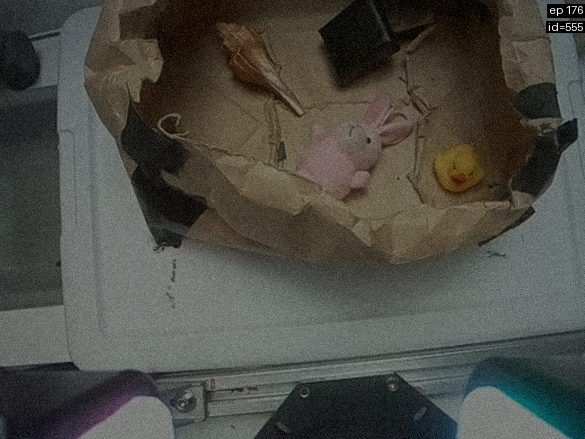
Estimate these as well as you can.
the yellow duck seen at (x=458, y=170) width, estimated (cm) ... 3
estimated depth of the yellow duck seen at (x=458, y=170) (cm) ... 28
